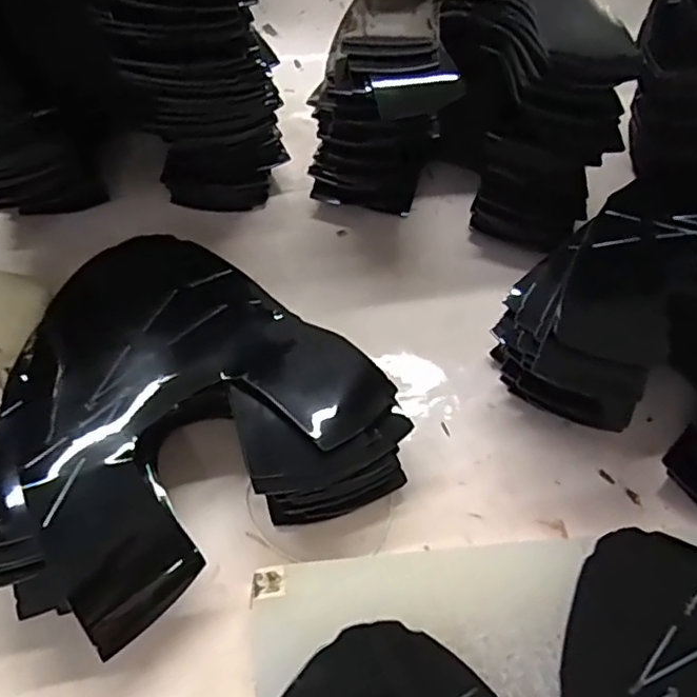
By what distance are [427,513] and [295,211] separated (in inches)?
10.51

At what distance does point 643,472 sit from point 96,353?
33.6 cm

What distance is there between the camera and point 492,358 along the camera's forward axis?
0.428 meters

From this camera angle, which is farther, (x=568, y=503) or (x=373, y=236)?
(x=373, y=236)

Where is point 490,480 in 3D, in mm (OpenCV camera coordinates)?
(87, 81, 384)

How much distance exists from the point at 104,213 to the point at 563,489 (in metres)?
0.381

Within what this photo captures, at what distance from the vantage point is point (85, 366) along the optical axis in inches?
13.74

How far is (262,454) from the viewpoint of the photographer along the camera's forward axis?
0.335 meters

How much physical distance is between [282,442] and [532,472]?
0.160 metres

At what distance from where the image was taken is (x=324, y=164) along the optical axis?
1.584 feet

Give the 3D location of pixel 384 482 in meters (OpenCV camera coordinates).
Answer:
(0.021, 0.078, 0.365)

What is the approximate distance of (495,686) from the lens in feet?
0.991

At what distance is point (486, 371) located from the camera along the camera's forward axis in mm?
425

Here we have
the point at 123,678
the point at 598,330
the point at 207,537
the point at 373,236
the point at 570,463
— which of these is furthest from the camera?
the point at 373,236

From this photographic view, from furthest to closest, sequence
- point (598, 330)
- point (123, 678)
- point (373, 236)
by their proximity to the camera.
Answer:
1. point (373, 236)
2. point (598, 330)
3. point (123, 678)

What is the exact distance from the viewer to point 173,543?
31.7cm

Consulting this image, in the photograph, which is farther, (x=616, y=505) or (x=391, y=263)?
(x=391, y=263)

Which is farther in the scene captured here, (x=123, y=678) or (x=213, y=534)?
(x=213, y=534)

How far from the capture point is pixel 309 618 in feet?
1.029

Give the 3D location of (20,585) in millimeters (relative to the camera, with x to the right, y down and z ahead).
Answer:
(-154, 112, 306)

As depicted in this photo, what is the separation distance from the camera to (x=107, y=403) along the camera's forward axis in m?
0.336
